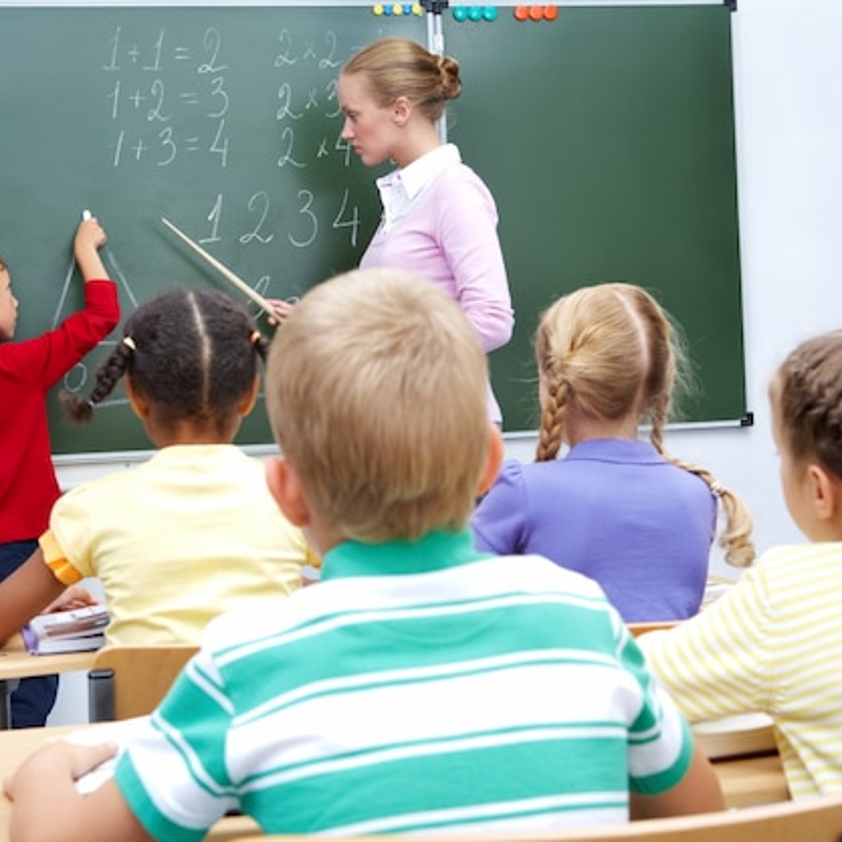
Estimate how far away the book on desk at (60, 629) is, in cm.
233.7
